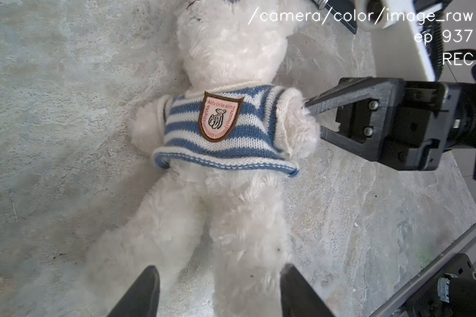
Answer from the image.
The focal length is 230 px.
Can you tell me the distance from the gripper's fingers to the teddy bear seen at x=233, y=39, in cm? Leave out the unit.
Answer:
18.9
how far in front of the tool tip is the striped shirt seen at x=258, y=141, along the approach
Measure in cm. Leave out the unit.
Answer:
9.9
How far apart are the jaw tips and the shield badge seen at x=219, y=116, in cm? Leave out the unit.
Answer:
12.0
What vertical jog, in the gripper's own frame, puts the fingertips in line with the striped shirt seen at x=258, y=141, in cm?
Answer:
up by 0.8
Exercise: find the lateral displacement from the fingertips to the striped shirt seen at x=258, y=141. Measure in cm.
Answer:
right by 3.2
